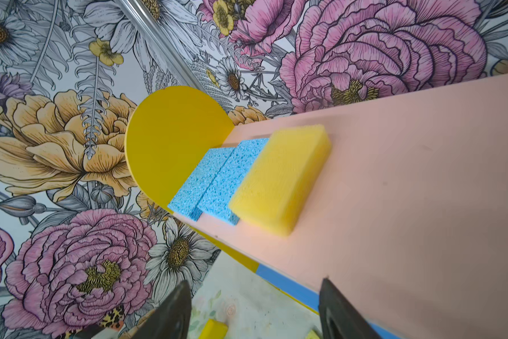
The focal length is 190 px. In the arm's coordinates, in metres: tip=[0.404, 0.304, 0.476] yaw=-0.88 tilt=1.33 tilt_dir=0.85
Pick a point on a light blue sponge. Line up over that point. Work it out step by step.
Light blue sponge: pixel (213, 203)
Going straight down, the gripper lands at: (298, 319)
Offset right in the picture ≈ -0.088 m
Offset up in the picture ≈ 0.124 m
Picture right, in the arm's axes = (cos(yaw), sin(yaw)) = (cos(-0.88), sin(-0.88)) = (0.637, -0.771)
Picture up, in the arm's axes = (-sin(yaw), cos(yaw)) = (0.771, 0.637)
Move = offset right · picture right + offset up · picture up = -0.088 · (0.637, -0.771) + 0.124 · (0.771, 0.637) = (0.040, 0.147) m
New position = tip + move = (0.404, 0.304) + (0.040, 0.147) = (0.444, 0.451) m
Distance to move = √(0.040² + 0.147²) = 0.152 m
Lined up before the move (within 0.02 m)? 0.152 ≥ 0.02, so no
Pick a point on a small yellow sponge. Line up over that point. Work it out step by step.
Small yellow sponge: pixel (268, 200)
Going straight down, the gripper lands at: (298, 319)
Offset right in the picture ≈ -0.004 m
Offset up in the picture ≈ 0.082 m
Picture right, in the arm's axes = (cos(yaw), sin(yaw)) = (cos(-0.88), sin(-0.88)) = (0.637, -0.771)
Picture up, in the arm's axes = (-sin(yaw), cos(yaw)) = (0.771, 0.637)
Move = offset right · picture right + offset up · picture up = -0.004 · (0.637, -0.771) + 0.082 · (0.771, 0.637) = (0.061, 0.055) m
New position = tip + move = (0.404, 0.304) + (0.061, 0.055) = (0.465, 0.359) m
Distance to move = √(0.061² + 0.055²) = 0.082 m
Lined up before the move (within 0.02 m)? 0.082 ≥ 0.02, so no
